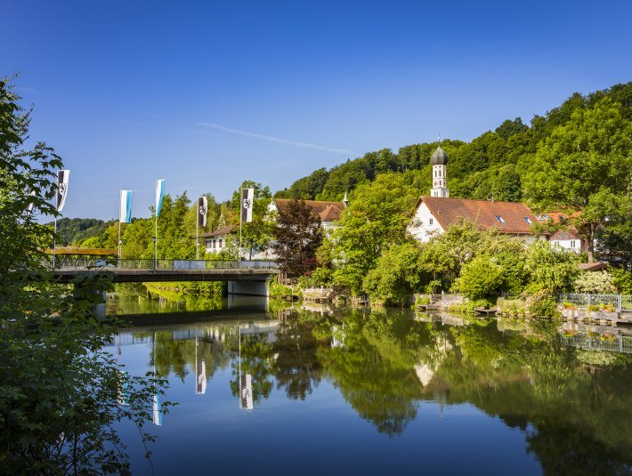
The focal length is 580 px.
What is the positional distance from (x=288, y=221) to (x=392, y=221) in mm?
11694

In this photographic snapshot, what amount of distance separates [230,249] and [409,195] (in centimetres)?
2066

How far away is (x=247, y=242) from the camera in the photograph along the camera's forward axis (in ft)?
207

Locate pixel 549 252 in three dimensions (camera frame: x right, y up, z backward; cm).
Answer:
(1552, -95, -3847)

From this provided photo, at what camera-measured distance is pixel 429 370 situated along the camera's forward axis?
21.4 metres

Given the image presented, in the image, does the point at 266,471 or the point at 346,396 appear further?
the point at 346,396

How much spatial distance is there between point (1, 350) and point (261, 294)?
55908 millimetres

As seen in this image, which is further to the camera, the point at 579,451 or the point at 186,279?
the point at 186,279

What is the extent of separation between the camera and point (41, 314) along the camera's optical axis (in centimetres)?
834

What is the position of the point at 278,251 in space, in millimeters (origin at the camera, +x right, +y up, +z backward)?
(-3851, -1359, -58938)

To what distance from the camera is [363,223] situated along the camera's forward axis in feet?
169

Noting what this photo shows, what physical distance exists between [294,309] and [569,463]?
120ft

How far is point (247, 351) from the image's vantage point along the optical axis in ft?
86.9

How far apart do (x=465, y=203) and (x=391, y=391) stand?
158ft

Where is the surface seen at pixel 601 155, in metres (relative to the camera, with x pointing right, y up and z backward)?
(20.42, 5.92, -41.44)

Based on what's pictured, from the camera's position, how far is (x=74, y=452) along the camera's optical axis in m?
8.77

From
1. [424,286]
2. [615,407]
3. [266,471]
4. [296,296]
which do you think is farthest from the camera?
[296,296]

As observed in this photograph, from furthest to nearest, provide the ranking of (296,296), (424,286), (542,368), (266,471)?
(296,296) → (424,286) → (542,368) → (266,471)

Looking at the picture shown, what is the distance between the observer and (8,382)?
7.03 m

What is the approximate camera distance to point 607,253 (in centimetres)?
4175

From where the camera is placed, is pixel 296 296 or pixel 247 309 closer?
pixel 247 309

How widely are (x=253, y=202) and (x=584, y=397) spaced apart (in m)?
47.2

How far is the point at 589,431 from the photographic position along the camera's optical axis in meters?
14.0
